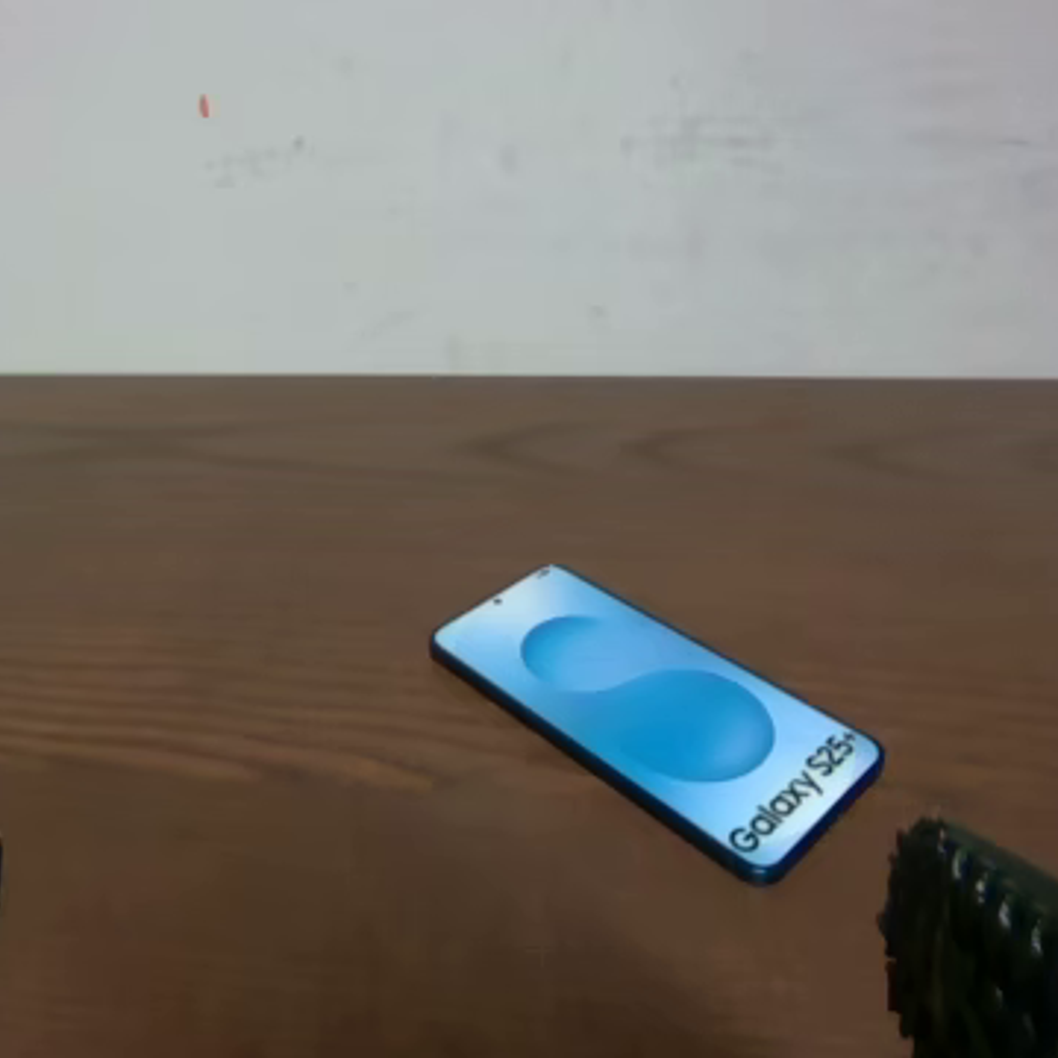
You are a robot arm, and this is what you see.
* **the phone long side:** 15.6 centimeters
